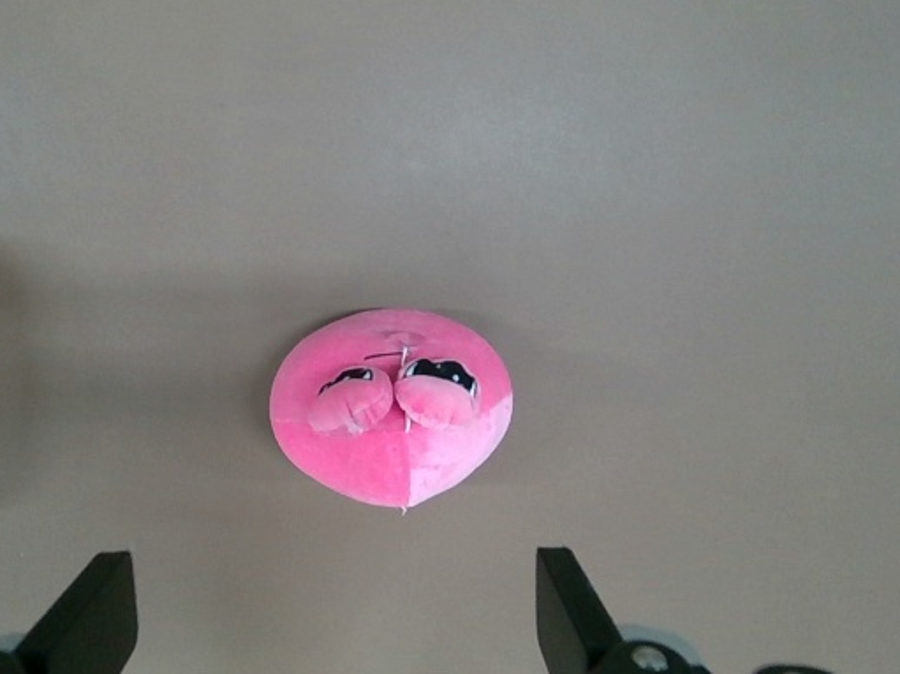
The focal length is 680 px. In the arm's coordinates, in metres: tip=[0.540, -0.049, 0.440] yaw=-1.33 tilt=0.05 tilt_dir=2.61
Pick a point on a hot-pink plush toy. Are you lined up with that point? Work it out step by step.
Hot-pink plush toy: at (395, 398)
Spot straight below the gripper: (377, 320)
Gap right in the image ≈ 0.013 m
Gap up in the image ≈ -0.038 m
Image right, in the arm's axes = (cos(yaw), sin(yaw)) = (cos(-1.33), sin(-1.33)) = (0.238, -0.971)
Image up, in the arm's axes = (-sin(yaw), cos(yaw)) = (0.971, 0.238)
Move = gap right × image right + gap up × image up = 0.013 × (0.238, -0.971) + (-0.038) × (0.971, 0.238) = (-0.034, -0.022) m
Goal = tip + move = (0.540, -0.049) + (-0.034, -0.022) = (0.506, -0.071) m
Distance to move = √((-0.034)² + (-0.022)²) = 0.040 m
Lined up (within 0.02 m)? 0.040 ≥ 0.02, so no
